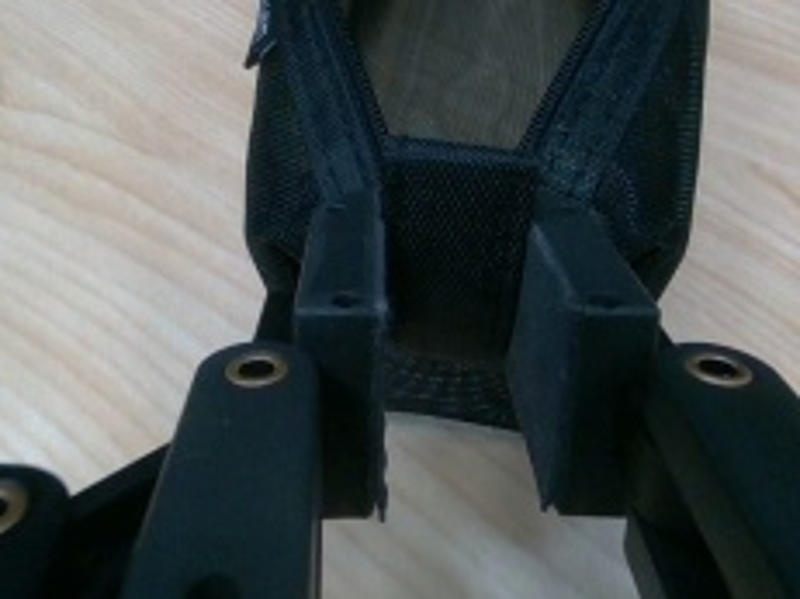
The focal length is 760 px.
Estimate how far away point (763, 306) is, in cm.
16.8
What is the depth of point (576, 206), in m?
0.092
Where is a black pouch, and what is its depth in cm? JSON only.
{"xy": [479, 53], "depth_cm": 22.5}
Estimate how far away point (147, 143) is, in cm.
21.5
